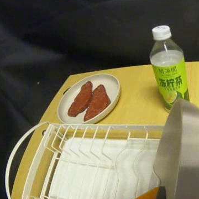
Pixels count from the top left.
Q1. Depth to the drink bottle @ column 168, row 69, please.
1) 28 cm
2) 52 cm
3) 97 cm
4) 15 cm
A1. 1

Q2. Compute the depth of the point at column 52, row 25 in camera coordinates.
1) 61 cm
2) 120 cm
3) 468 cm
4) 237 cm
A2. 1

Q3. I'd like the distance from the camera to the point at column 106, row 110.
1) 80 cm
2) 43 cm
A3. 2

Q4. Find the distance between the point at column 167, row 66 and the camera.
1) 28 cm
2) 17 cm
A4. 1

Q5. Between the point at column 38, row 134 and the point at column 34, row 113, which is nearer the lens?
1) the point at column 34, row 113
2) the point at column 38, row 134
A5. 2

